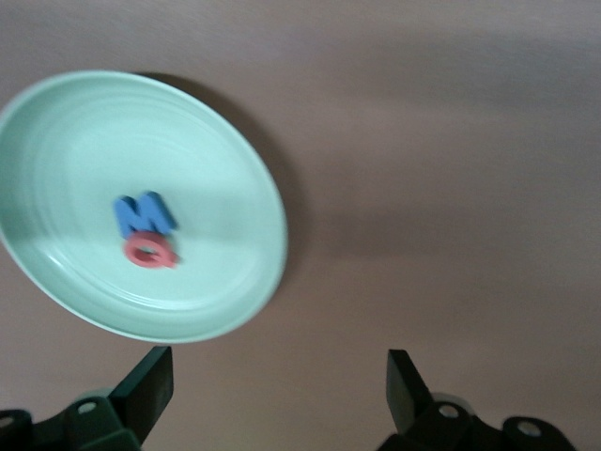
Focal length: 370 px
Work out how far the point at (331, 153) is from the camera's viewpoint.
Maybe 24.0 centimetres.
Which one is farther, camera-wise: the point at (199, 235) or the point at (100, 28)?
Farther: the point at (199, 235)
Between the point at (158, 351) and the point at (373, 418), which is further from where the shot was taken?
The point at (373, 418), it's more distant.
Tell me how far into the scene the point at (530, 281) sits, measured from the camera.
Estimated at 27.7 centimetres.
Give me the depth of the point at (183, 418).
I'd estimate 37.7 centimetres.
